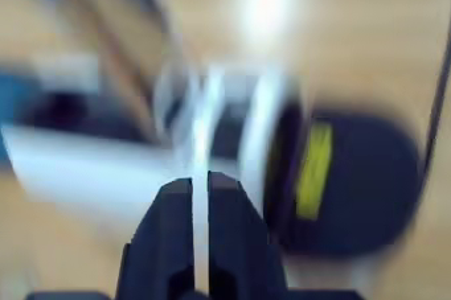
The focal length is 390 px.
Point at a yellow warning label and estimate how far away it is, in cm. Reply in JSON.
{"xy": [319, 147], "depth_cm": 24.1}
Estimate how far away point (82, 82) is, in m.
0.260
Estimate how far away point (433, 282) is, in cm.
34.0
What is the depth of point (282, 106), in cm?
21.5
